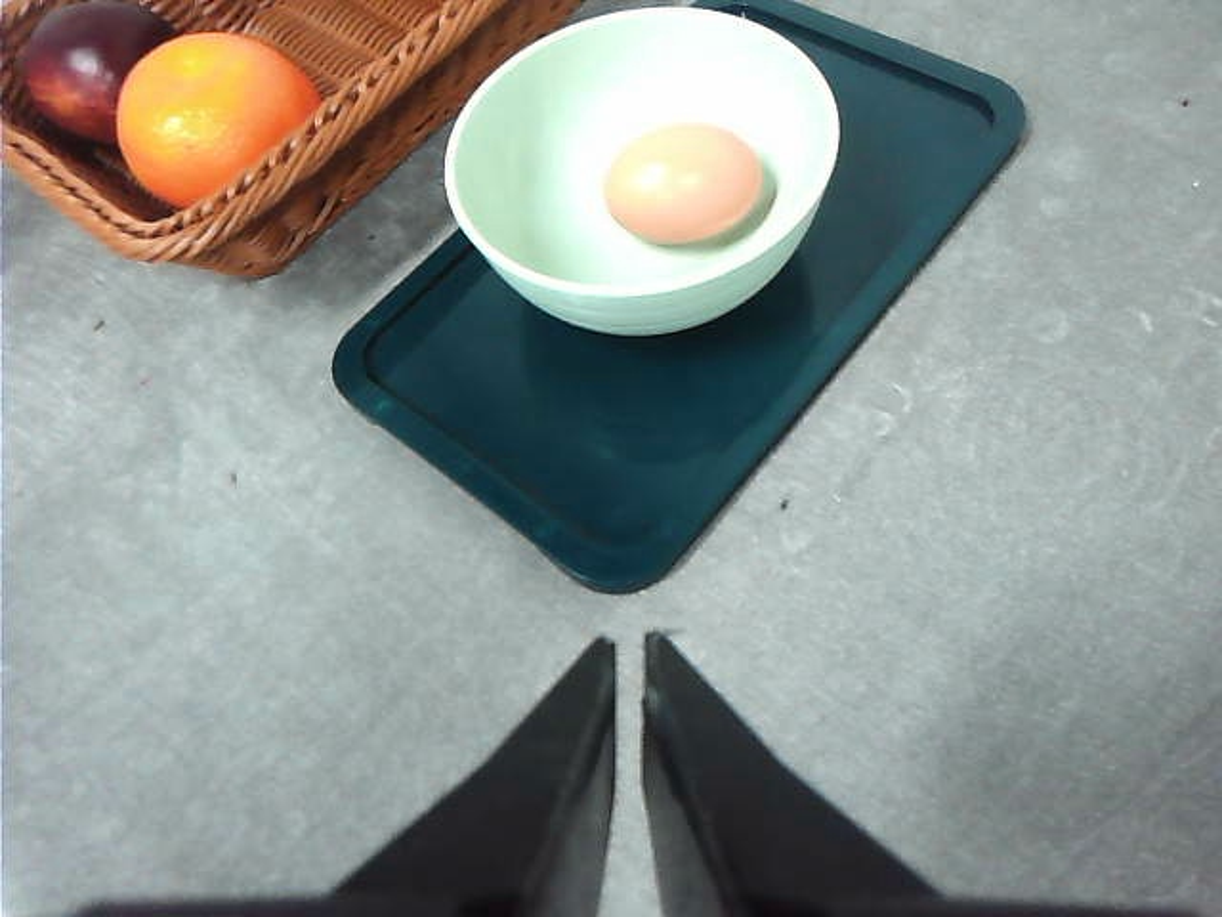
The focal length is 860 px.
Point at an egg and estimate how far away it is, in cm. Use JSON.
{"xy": [684, 182], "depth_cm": 31.2}
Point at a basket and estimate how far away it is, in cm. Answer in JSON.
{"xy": [396, 65], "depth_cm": 33.2}
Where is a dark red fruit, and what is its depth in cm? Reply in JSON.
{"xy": [83, 48], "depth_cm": 36.6}
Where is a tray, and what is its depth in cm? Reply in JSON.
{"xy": [604, 444], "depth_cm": 31.0}
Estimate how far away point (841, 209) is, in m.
0.345
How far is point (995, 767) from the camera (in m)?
0.249
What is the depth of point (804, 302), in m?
0.327
